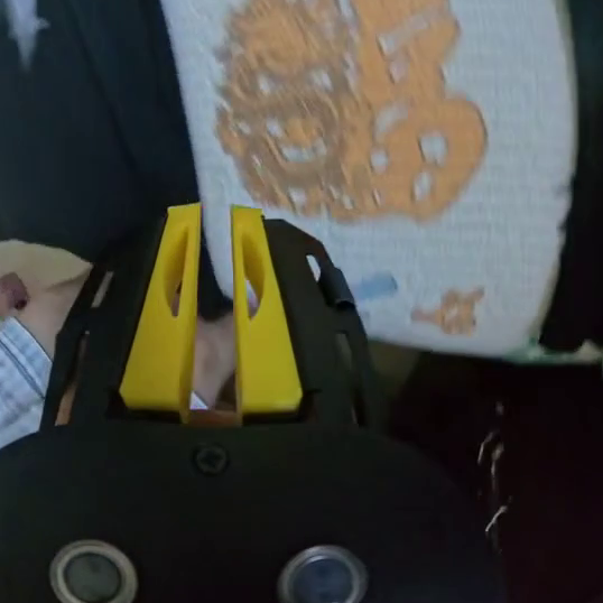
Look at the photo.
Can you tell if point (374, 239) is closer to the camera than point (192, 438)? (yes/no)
No.
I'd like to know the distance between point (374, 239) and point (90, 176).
Roughly 22.5cm.
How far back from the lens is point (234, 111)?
Roughly 15.3cm.
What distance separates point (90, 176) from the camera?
Roughly 20.3cm.
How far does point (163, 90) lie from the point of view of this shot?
Roughly 15.0cm.
